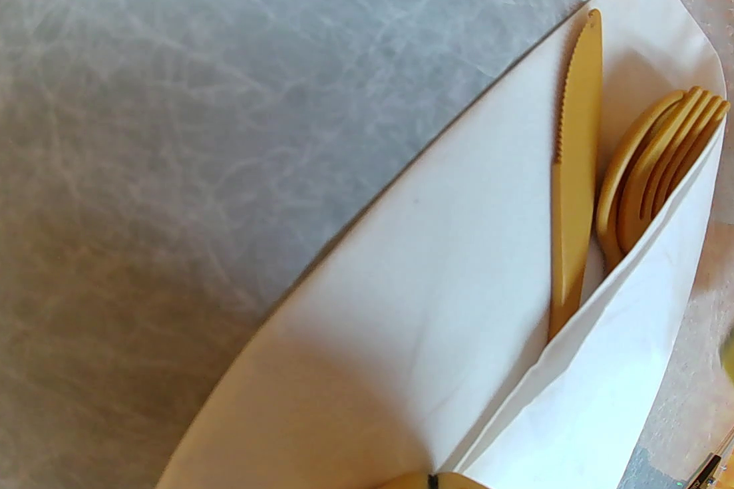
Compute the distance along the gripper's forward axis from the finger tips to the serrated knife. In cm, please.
approx. 2.6 centimeters
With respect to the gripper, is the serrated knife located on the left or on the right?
right
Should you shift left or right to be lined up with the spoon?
right
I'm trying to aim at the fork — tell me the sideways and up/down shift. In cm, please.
right: 7.3 centimeters, up: 6.5 centimeters
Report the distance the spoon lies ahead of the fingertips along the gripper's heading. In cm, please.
approx. 2.8 centimeters
